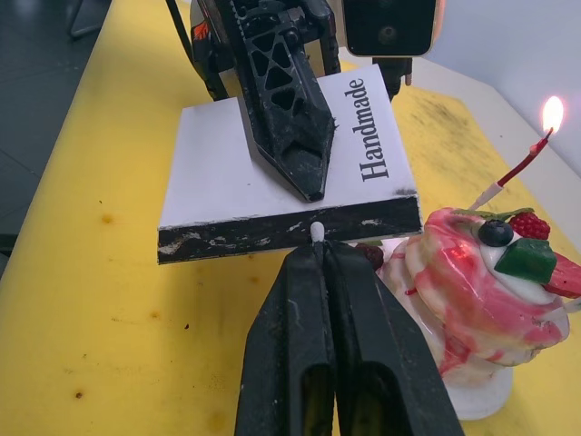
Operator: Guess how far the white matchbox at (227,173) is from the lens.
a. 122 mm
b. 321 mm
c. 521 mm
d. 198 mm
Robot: a.
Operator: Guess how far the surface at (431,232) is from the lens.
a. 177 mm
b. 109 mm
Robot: a.
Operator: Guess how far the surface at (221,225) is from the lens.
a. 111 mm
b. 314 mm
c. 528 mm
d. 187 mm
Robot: a.
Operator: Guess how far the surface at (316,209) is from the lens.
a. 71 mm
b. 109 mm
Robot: b.
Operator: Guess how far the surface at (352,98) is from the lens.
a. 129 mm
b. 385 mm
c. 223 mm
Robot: a.
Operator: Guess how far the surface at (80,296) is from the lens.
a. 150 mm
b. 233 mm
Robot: a.
